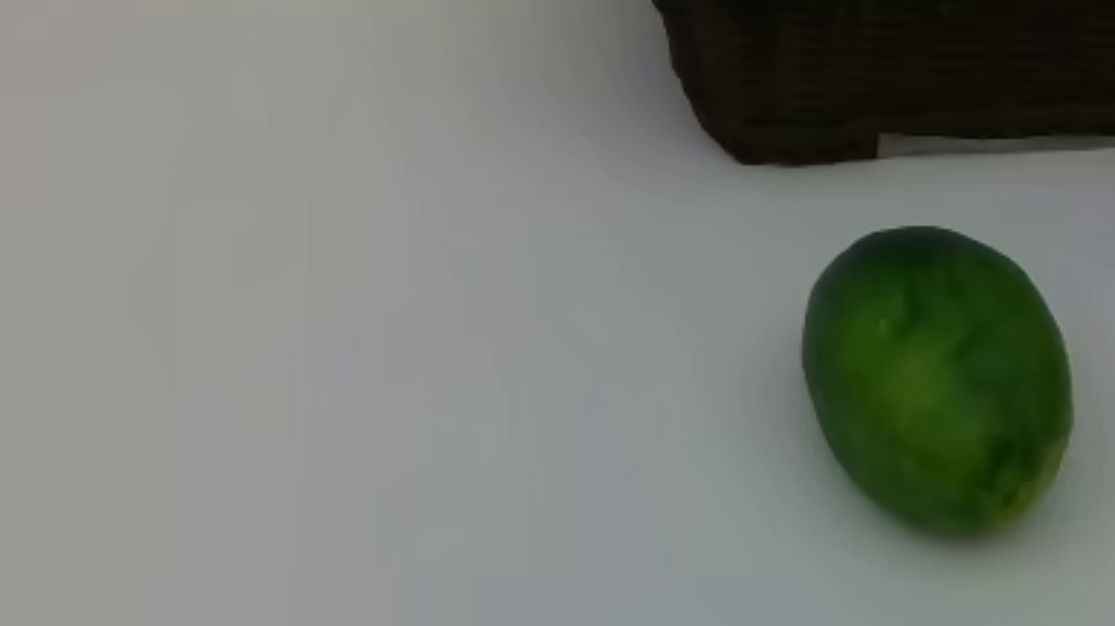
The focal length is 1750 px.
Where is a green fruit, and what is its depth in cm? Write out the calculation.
Location: (939, 378)
Endpoints: (936, 230), (936, 534)
Apparent size = 534 − 230 = 304 px
True size ≈ 7.7 cm
Depth = focal length × true size ÷ apparent size = 1750 × 7.7 ÷ 304 = 44.3 cm
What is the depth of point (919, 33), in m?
0.491
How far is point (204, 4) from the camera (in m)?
0.584
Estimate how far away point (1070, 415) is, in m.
0.437
